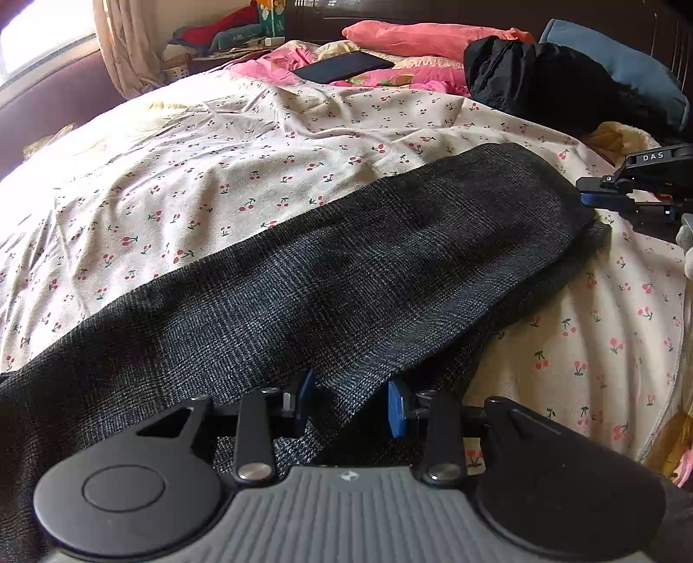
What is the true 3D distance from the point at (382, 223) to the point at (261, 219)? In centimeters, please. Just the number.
10.2
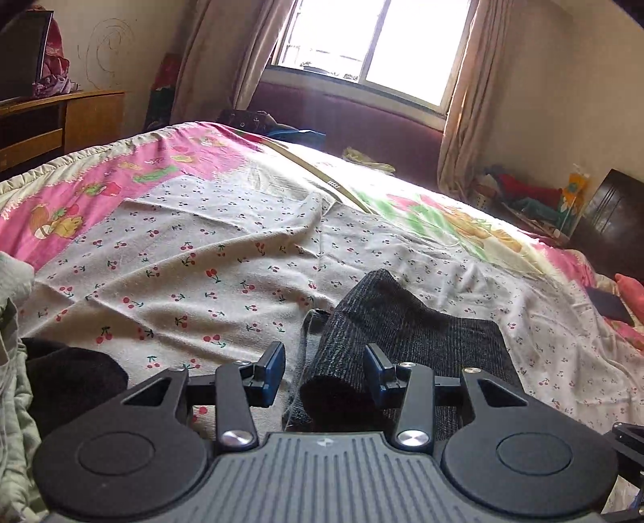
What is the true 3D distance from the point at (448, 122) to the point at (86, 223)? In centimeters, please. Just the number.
208.2
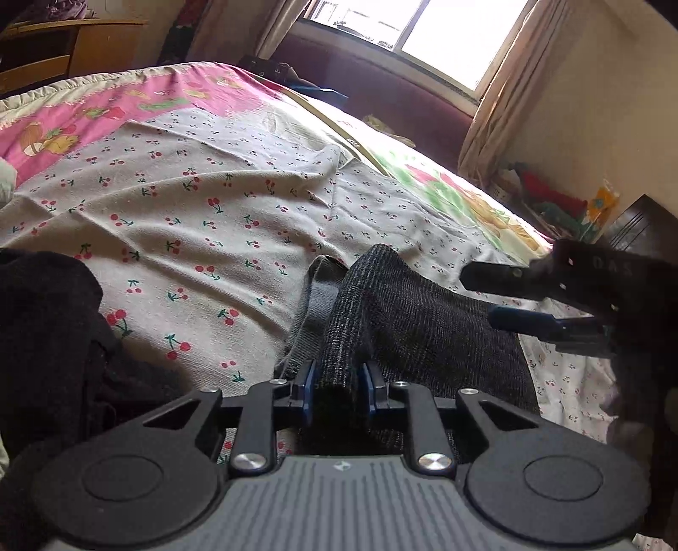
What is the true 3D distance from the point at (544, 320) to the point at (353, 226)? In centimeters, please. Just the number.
24.0
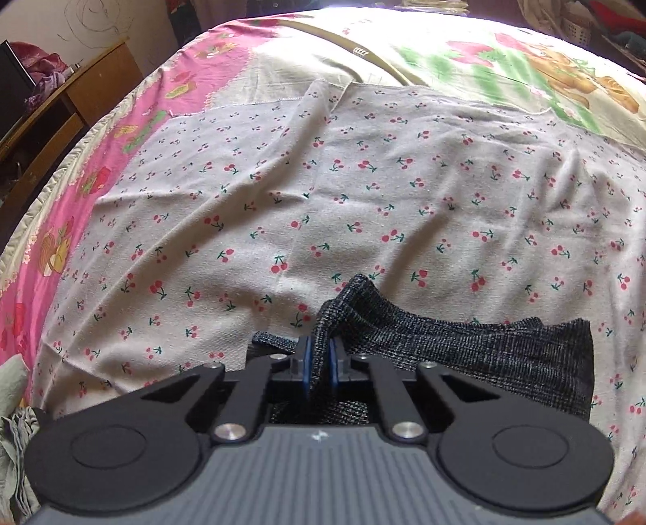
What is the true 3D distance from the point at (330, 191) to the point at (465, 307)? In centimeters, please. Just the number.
14.6
